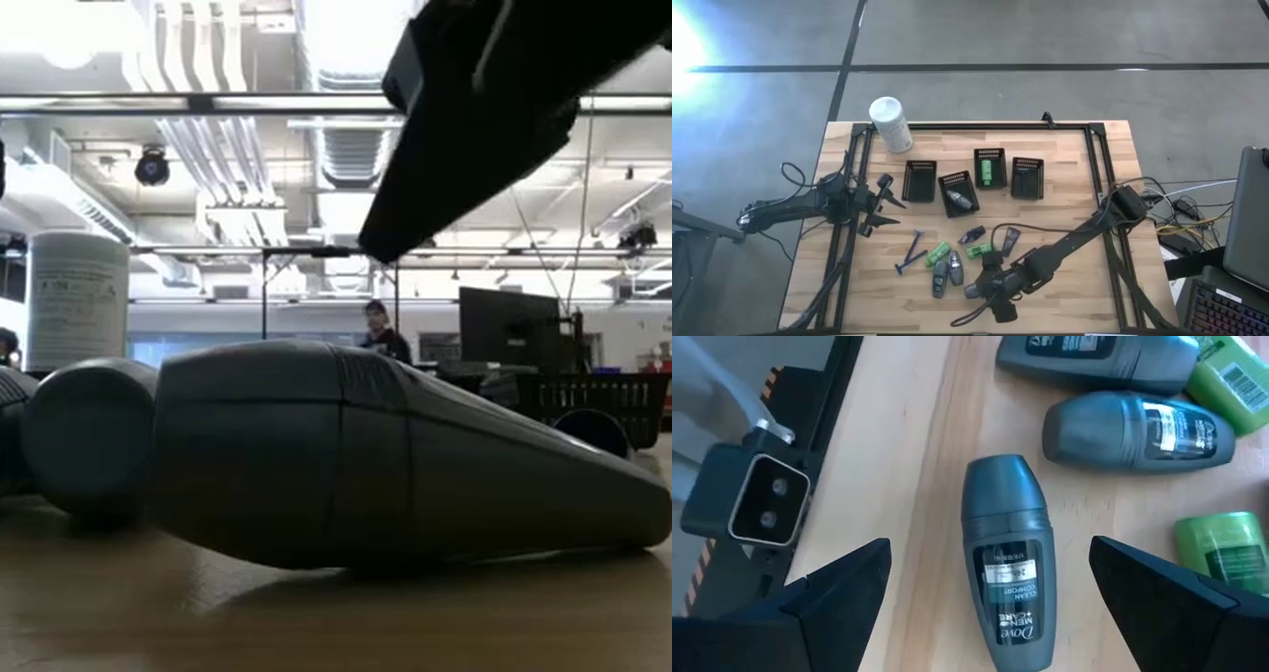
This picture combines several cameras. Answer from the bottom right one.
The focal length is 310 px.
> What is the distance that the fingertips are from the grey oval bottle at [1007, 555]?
3.4 cm
